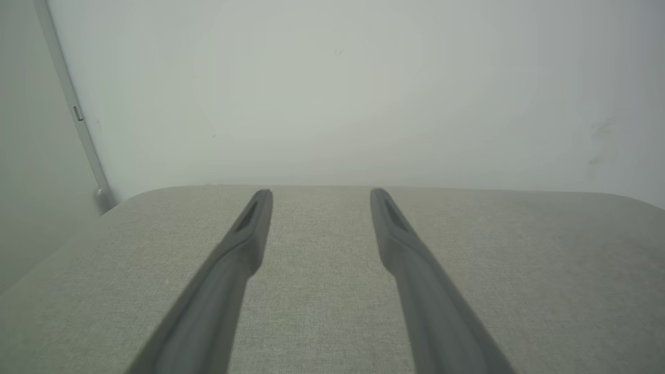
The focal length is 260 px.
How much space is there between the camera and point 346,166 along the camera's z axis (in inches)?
27.42

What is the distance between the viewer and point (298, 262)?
0.299 m

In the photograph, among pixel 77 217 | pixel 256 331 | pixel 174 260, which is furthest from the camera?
pixel 77 217

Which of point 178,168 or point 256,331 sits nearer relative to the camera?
point 256,331

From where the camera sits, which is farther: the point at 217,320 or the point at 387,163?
the point at 387,163

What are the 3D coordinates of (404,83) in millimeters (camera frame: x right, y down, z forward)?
(175, -222, 611)

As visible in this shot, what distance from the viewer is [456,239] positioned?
0.343 m

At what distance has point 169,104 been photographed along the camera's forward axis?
0.632 m

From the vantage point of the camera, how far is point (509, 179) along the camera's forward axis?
0.719 meters

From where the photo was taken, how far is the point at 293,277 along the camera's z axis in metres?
0.279

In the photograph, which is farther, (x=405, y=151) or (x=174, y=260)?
(x=405, y=151)

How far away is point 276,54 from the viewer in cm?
58.5

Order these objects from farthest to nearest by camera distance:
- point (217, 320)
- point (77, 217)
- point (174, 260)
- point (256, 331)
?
point (77, 217) → point (174, 260) → point (256, 331) → point (217, 320)

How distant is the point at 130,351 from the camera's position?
20.3 cm

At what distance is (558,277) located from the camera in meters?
0.285

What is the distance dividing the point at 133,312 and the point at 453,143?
0.709 m

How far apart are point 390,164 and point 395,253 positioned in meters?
0.635

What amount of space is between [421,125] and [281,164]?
38.1cm

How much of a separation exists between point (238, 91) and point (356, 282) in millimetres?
537

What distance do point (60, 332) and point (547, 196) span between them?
736 mm

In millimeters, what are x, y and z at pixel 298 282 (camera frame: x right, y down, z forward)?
(-36, 114, 272)

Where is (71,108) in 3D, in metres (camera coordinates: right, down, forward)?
(-0.652, -0.169, 0.605)

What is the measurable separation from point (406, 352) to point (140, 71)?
0.766 m
